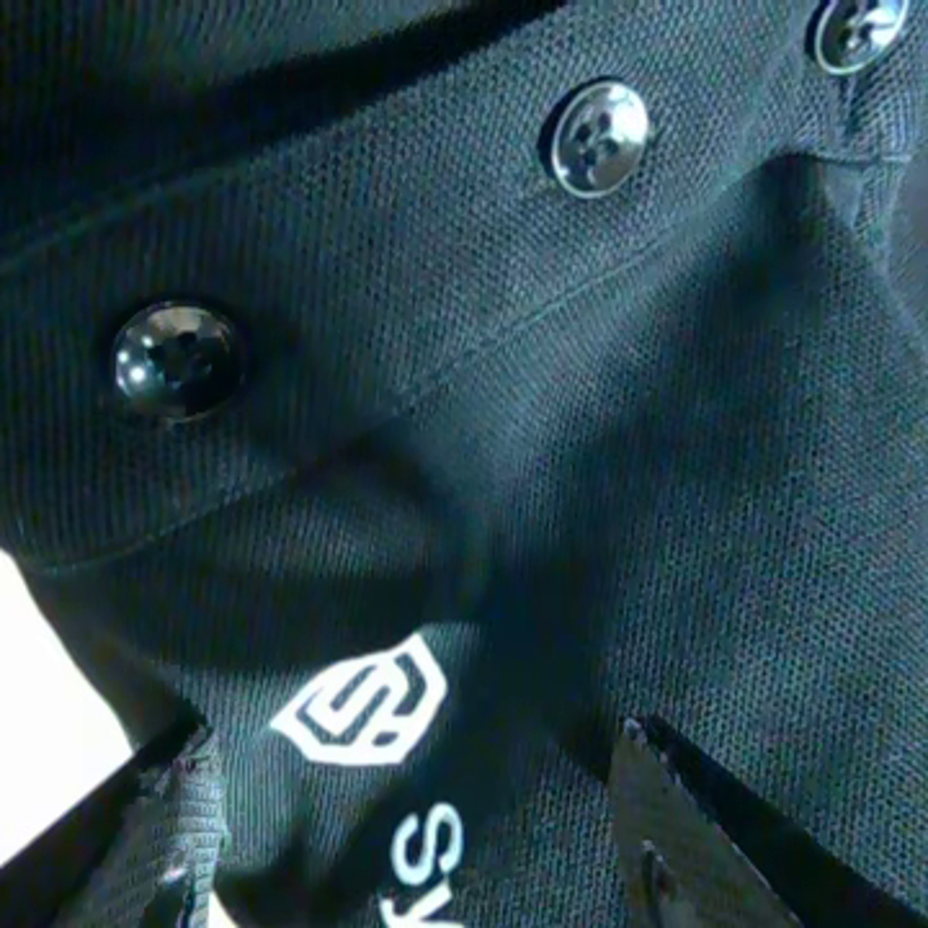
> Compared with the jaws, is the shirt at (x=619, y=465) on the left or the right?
right
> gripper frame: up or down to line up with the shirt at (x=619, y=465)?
up
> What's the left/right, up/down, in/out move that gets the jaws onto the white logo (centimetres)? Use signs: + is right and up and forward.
-0.6, +0.5, +0.4
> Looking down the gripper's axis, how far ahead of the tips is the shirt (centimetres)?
2.2
